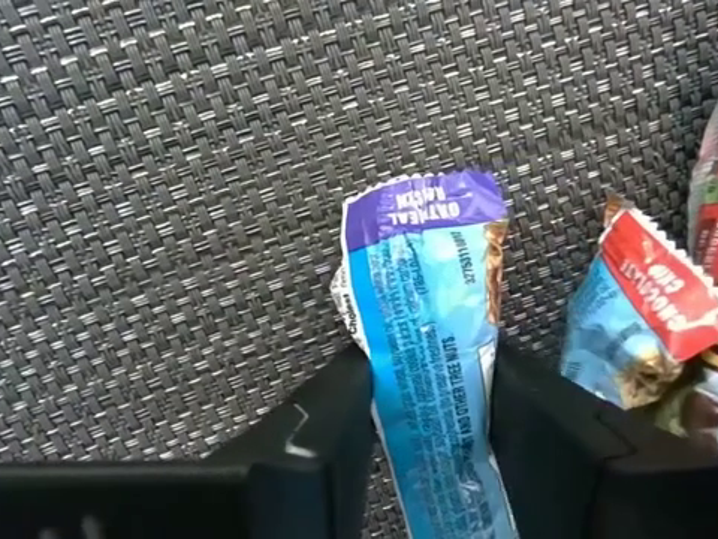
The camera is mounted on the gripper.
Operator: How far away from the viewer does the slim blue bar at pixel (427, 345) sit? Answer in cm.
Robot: Approx. 8.5 cm.
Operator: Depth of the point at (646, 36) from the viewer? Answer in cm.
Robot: Approx. 9.6 cm.
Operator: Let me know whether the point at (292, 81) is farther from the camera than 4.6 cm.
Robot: Yes.
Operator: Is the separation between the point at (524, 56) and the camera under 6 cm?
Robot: No.
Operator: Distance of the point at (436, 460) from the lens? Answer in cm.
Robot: Approx. 9.0 cm.
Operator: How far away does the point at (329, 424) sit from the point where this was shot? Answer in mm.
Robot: Approx. 67 mm.
